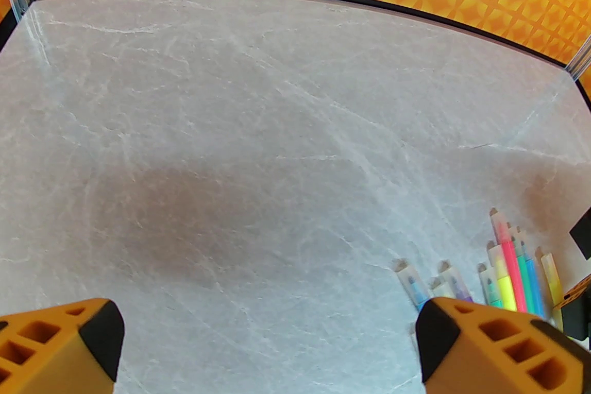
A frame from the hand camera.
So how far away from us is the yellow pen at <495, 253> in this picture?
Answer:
27.9 centimetres
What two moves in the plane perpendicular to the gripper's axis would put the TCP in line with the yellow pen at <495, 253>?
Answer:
right 25.2 centimetres, then down 14.2 centimetres
